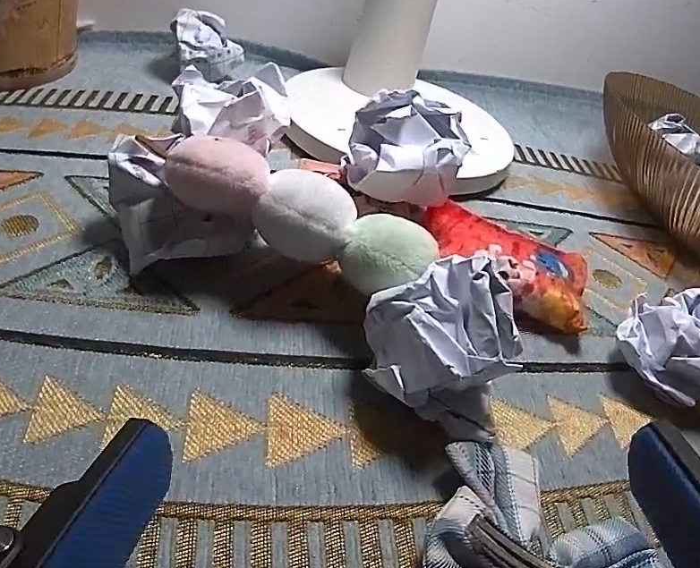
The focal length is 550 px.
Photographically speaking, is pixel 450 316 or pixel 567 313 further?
pixel 567 313

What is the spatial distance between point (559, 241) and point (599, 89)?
9.59 inches

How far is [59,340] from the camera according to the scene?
0.591ft

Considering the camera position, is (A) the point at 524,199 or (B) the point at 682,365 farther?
(A) the point at 524,199

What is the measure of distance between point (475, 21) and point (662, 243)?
23.2 cm

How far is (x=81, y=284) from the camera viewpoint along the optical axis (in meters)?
0.202

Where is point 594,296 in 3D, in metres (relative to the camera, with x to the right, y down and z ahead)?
(0.128, 0.007, 0.268)

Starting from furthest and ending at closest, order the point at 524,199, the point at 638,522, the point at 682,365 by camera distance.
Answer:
the point at 524,199, the point at 682,365, the point at 638,522

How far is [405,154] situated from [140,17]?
0.950 ft

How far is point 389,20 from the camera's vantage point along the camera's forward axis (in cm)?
32.6

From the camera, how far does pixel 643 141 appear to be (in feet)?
0.947

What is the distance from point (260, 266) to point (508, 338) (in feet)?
0.367

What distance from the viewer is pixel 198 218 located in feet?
0.665

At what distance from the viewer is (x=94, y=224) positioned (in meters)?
0.230

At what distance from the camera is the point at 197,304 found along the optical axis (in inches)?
8.21

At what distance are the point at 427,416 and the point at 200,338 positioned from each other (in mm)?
86

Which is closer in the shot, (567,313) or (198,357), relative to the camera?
(198,357)

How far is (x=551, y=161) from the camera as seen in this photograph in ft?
1.271

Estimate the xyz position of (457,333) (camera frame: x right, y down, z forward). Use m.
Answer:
(0.033, 0.015, 0.168)

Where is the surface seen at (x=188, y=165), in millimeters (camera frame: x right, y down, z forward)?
(-58, -42, 187)

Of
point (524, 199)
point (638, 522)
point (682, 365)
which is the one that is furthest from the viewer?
point (524, 199)

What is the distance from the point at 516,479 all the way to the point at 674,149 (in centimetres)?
21.5

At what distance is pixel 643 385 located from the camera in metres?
0.222
